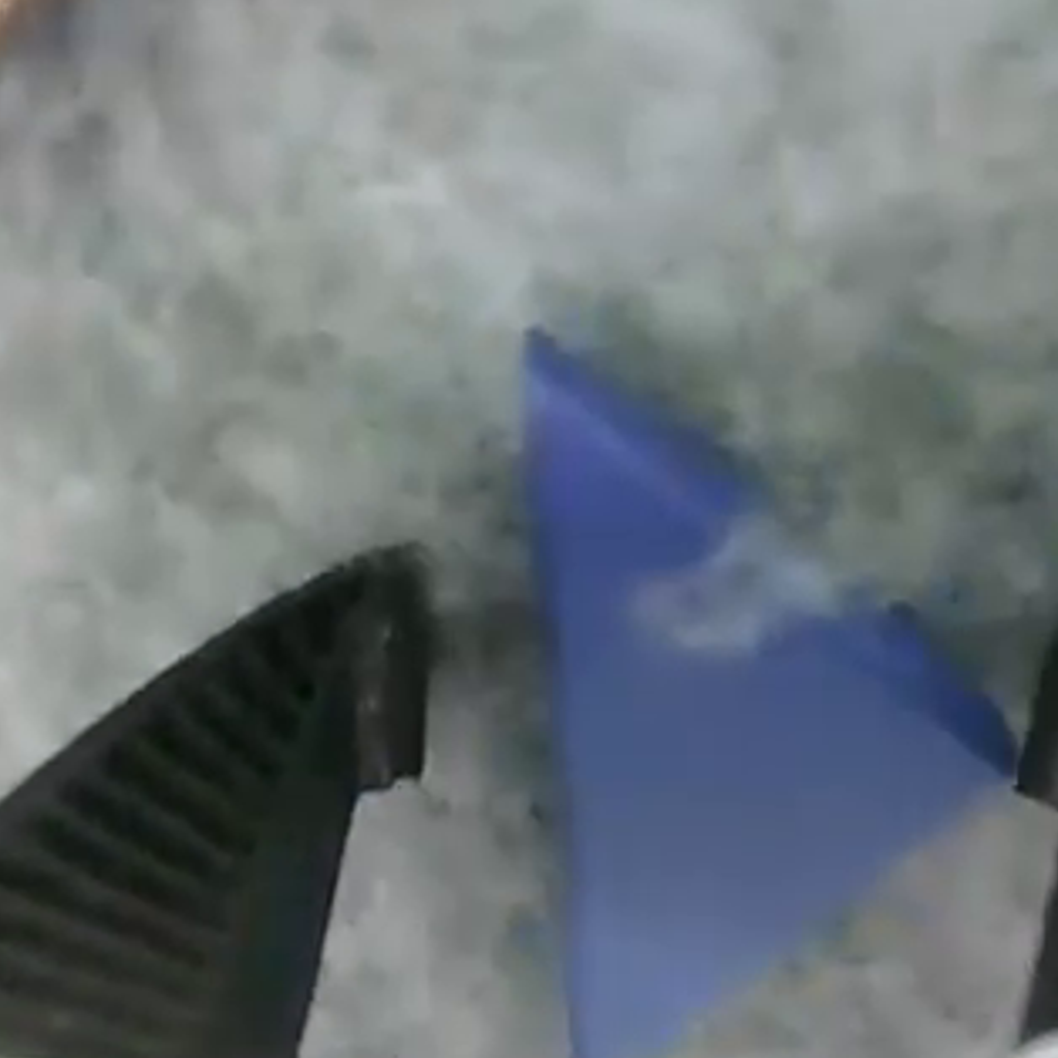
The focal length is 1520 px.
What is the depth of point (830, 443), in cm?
11.1
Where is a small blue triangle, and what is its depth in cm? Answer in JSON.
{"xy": [769, 739], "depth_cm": 11.6}
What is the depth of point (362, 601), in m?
0.11
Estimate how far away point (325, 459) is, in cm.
11.1
